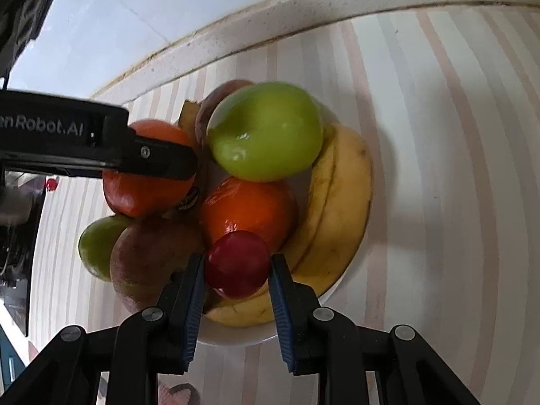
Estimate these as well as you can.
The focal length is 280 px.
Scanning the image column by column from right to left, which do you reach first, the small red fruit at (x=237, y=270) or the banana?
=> the banana
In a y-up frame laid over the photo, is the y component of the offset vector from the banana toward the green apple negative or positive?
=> positive
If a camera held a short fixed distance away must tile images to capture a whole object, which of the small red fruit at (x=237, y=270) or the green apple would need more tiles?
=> the green apple
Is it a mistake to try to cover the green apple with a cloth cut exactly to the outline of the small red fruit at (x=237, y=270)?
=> yes
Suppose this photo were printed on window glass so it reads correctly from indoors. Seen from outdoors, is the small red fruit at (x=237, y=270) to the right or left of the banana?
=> right
